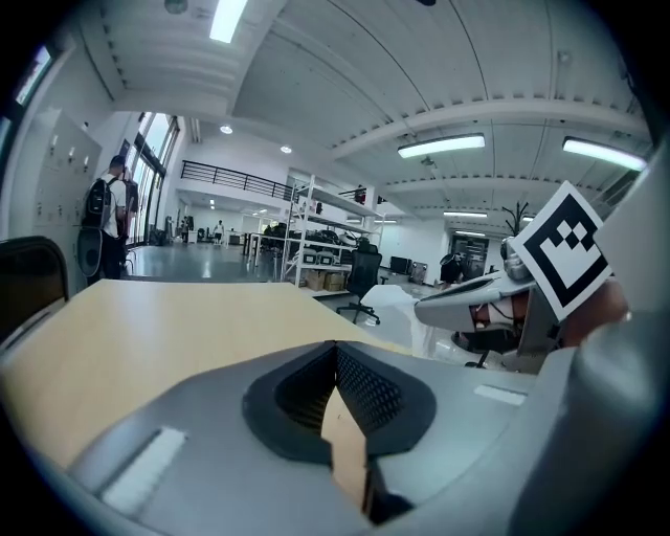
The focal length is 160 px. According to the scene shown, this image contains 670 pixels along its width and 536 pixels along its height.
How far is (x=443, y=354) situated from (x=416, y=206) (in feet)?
15.093

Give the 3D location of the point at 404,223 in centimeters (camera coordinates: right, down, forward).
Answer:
(240.4, -149.3, 513.8)

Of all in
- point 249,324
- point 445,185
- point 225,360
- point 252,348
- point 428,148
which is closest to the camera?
point 225,360

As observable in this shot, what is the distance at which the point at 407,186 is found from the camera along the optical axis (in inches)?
139.45

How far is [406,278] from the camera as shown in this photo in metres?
5.355

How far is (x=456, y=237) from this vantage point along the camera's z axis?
493.0cm

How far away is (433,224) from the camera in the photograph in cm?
477.5

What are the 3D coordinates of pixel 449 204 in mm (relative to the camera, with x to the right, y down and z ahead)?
(3613, -1958, 4186)

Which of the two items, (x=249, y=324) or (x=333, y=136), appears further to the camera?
(x=333, y=136)

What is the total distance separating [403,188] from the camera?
11.903ft

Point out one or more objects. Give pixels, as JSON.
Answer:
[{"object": "tissue", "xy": [403, 309]}]

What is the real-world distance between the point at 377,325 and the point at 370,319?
0.149 metres

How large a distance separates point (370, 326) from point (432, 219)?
4.584m

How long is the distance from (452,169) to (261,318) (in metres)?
3.845

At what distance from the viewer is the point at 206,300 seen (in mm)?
489

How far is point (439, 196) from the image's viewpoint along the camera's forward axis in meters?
3.763

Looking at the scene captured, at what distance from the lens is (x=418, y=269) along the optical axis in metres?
5.228
